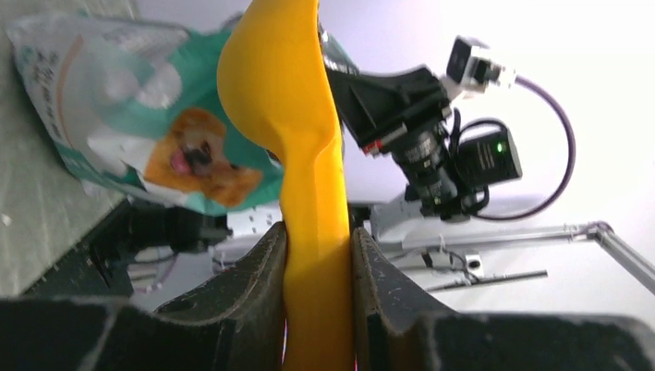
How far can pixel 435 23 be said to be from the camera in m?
0.767

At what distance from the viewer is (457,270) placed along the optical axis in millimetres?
900

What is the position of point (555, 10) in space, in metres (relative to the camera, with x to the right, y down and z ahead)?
(0.453, -0.347, 0.769)

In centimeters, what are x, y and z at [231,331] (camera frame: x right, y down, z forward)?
(-1.5, 2.3, 6.2)

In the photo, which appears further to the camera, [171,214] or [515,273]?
[515,273]

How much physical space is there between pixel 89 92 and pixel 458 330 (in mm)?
422

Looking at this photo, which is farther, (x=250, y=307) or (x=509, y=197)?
(x=509, y=197)

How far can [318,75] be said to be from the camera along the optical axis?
0.143m

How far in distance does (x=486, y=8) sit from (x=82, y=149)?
28.62 inches

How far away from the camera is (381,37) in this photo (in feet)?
2.542

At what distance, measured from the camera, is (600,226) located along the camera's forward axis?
900mm

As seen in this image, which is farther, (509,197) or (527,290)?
(527,290)

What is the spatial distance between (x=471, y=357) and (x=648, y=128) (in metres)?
1.115

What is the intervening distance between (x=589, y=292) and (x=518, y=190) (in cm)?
43.2

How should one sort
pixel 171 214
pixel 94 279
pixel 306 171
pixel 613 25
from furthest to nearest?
pixel 613 25, pixel 171 214, pixel 94 279, pixel 306 171

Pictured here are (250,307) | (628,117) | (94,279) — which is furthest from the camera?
(628,117)

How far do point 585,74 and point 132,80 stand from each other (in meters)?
0.873

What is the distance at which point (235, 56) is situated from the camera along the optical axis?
14.8 centimetres

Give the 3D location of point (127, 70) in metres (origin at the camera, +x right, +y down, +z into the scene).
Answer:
(-0.181, -0.104, 0.367)

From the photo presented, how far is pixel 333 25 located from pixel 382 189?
363 mm

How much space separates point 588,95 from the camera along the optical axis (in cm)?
84.4

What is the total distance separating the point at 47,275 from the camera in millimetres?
451

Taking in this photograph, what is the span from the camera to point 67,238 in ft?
1.601
